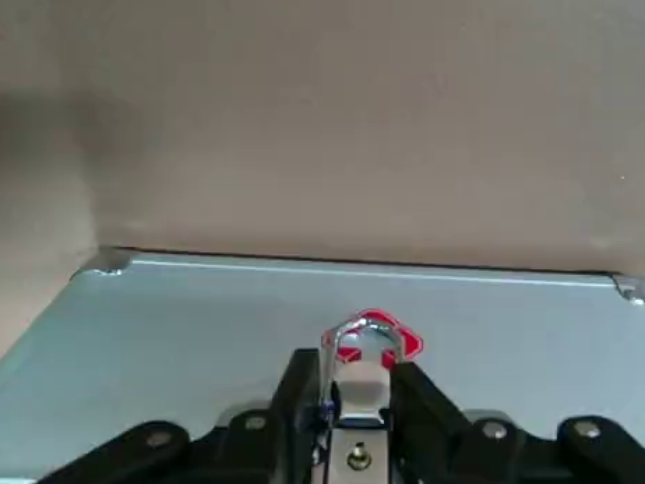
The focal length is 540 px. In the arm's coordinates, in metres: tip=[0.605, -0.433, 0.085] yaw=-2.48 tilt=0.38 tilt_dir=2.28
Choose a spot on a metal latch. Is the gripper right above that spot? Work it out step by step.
Metal latch: at (359, 455)
Where the gripper would land: (363, 379)
Gap right in the picture ≈ 0.000 m
Gap up in the picture ≈ -0.003 m
Picture right, in the arm's axes = (cos(yaw), sin(yaw)) = (cos(-2.48), sin(-2.48)) = (-0.789, -0.614)
Picture up, in the arm's axes = (-sin(yaw), cos(yaw)) = (0.614, -0.789)
Move = gap right * picture right + gap up * picture up = 0.000 * (-0.789, -0.614) + (-0.003) * (0.614, -0.789) = (-0.002, 0.002) m
Goal = tip + move = (0.605, -0.433) + (-0.002, 0.002) = (0.603, -0.431) m
Distance to move = sqrt((-0.002)^2 + 0.002^2) = 0.003 m
Lined up (within 0.02 m)? 0.003 < 0.02, so yes
